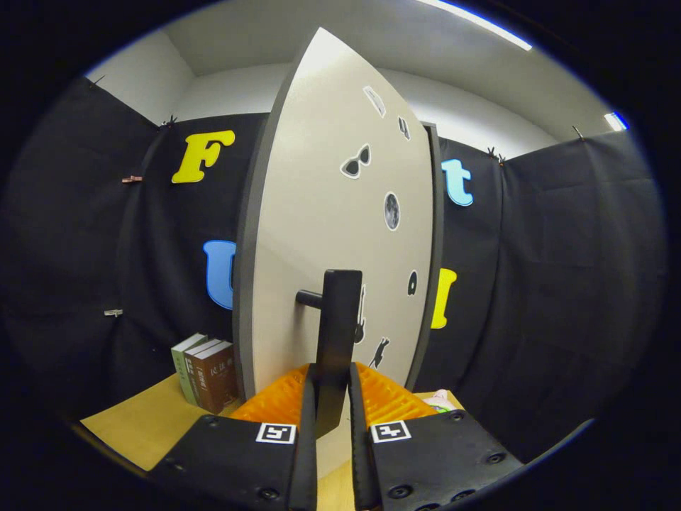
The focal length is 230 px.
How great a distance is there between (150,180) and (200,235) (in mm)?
480

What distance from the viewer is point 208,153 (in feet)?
2.693

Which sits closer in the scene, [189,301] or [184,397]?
[184,397]

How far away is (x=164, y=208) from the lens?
78.0 cm

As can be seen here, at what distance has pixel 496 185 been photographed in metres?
0.963

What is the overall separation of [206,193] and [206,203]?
2.02 inches

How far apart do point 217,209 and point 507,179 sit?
55.10 inches

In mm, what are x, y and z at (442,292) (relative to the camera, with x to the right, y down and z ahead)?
(453, 185, 952)

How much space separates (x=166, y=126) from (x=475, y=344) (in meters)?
2.117

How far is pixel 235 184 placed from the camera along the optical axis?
81.9 centimetres

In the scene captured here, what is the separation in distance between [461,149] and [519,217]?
0.488 meters

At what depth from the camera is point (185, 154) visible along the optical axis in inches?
31.90

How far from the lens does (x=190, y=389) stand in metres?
0.483

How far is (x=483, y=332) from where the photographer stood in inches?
37.55

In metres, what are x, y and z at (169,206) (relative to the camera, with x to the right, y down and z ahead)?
(-0.729, -0.254, 0.786)

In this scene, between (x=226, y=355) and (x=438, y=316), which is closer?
(x=226, y=355)

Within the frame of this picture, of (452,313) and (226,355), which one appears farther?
(452,313)

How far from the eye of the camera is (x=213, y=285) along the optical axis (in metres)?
0.766

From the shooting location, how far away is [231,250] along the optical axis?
78.4 cm

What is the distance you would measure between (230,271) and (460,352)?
3.674ft

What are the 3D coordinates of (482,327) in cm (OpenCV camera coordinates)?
(72.1, 40.5, 96.2)
